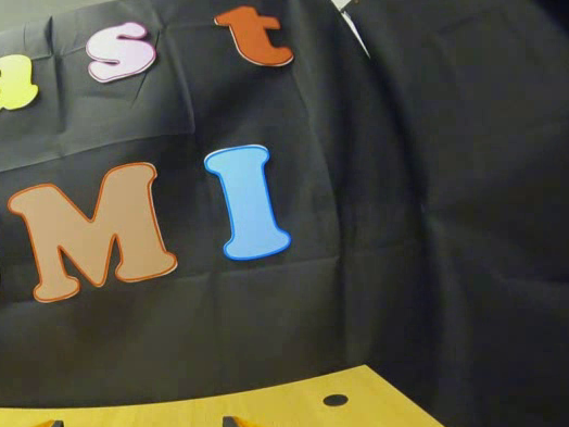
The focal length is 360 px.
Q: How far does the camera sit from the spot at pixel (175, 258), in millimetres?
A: ~747 millimetres.
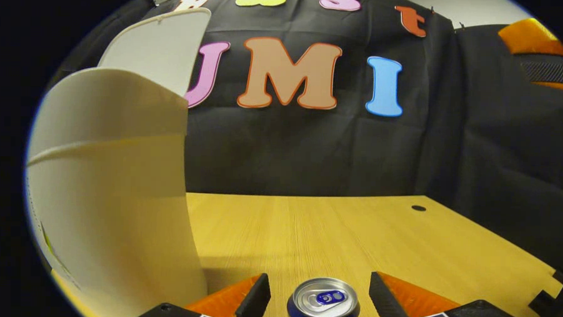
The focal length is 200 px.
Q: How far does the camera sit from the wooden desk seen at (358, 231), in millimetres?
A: ~402 millimetres.
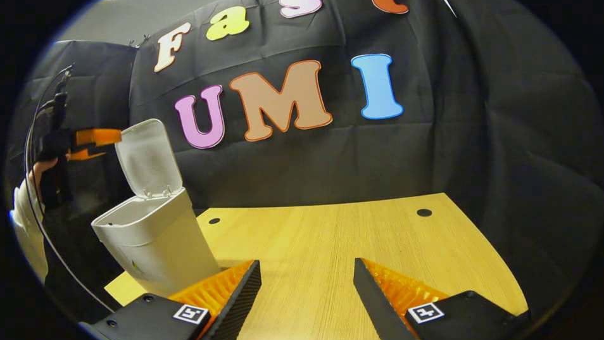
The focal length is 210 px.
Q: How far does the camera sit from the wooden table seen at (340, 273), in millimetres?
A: ~419 millimetres.
